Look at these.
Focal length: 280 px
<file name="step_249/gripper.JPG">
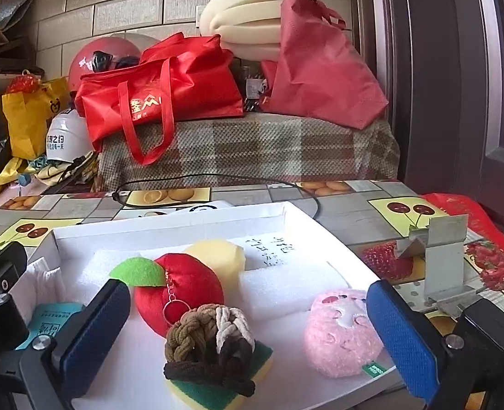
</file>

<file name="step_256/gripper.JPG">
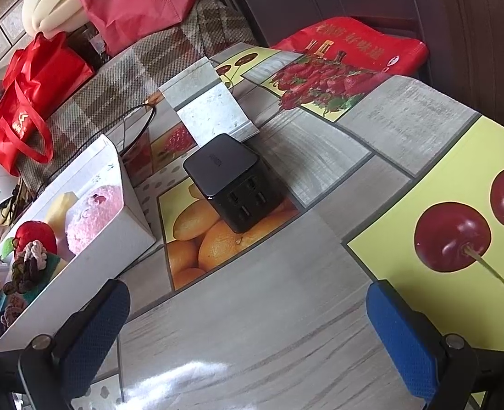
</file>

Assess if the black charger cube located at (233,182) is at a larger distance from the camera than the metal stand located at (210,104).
No
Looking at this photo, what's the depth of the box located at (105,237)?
Roughly 18.7cm
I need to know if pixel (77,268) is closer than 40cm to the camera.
Yes
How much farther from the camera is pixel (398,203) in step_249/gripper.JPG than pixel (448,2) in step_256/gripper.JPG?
18.2cm
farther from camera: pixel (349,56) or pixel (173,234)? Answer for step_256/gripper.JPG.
Pixel (349,56)
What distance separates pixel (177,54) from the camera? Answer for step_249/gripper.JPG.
Roughly 57.2cm
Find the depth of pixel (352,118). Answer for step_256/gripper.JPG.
Roughly 19.2cm
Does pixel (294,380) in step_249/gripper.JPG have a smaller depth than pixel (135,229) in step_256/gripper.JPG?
Yes
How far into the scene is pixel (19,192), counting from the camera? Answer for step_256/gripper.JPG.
Roughly 67.7cm
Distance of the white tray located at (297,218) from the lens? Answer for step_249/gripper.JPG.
Roughly 32.7cm
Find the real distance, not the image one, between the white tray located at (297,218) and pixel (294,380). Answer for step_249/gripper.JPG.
Roughly 19.5cm
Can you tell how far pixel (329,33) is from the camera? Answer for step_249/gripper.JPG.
Roughly 56.2cm
